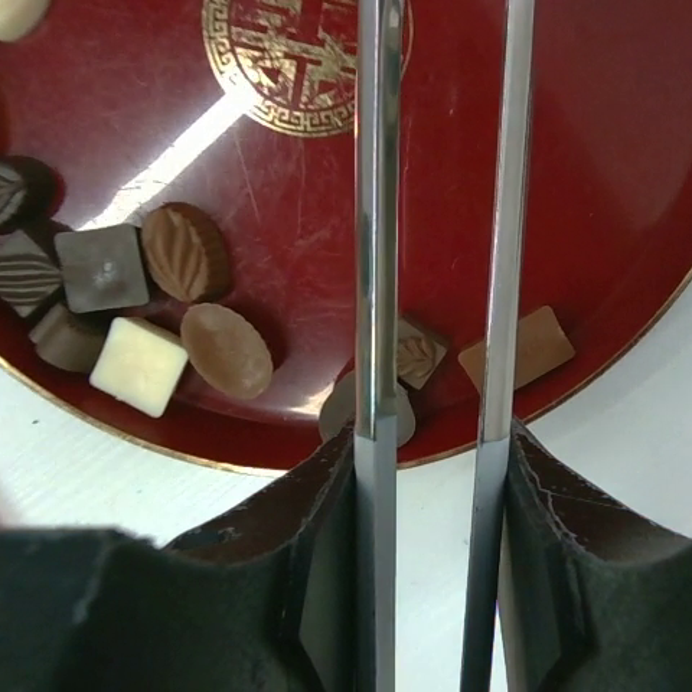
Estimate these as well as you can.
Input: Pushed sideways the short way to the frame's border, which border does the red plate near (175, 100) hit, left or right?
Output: Left
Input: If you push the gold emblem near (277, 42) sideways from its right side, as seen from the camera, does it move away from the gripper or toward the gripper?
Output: Away from the gripper
